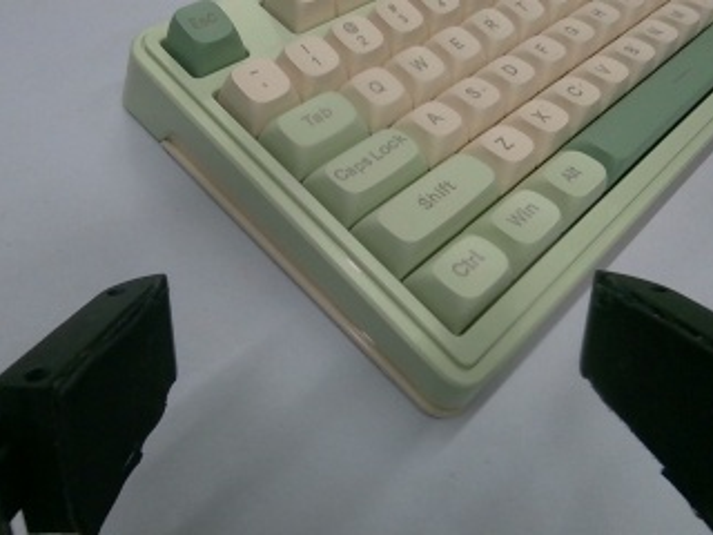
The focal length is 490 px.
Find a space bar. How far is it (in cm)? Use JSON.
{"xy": [620, 137], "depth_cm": 14.4}
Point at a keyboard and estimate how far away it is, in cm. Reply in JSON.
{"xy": [437, 143], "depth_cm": 13.5}
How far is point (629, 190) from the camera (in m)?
0.14
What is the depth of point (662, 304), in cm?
7.5
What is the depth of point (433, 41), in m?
0.16
